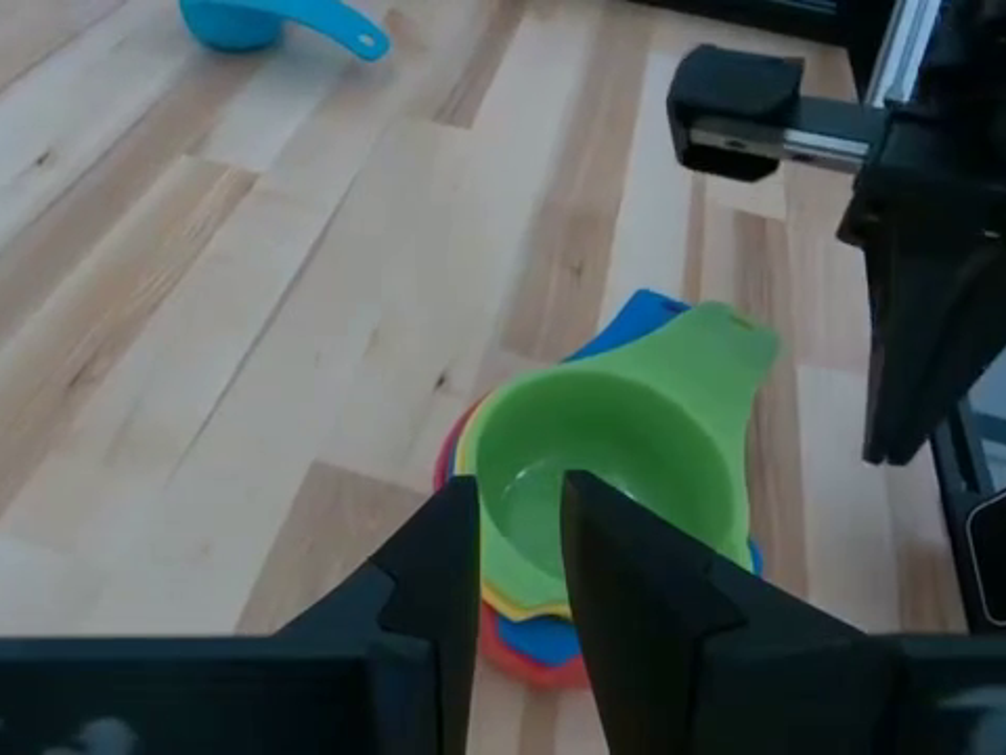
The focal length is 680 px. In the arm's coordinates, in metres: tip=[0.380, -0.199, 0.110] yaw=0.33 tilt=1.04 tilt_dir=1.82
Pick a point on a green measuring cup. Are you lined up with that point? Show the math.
Green measuring cup: pixel (631, 416)
Where the gripper would land if it went straight down: (438, 698)
Gap right in the image ≈ 0.050 m
Gap up in the image ≈ 0.064 m
Image right, in the arm's axes = (cos(yaw), sin(yaw)) = (cos(0.33), sin(0.33)) = (0.946, 0.324)
Image up, in the arm's axes = (-sin(yaw), cos(yaw)) = (-0.324, 0.946)
Move = gap right × image right + gap up × image up = 0.050 × (0.946, 0.324) + 0.064 × (-0.324, 0.946) = (0.027, 0.077) m
Target = tip + move = (0.380, -0.199) + (0.027, 0.077) = (0.407, -0.122) m
Length of the move = √(0.027² + 0.077²) = 0.082 m
Lined up (within 0.02 m)? 0.082 ≥ 0.02, so no
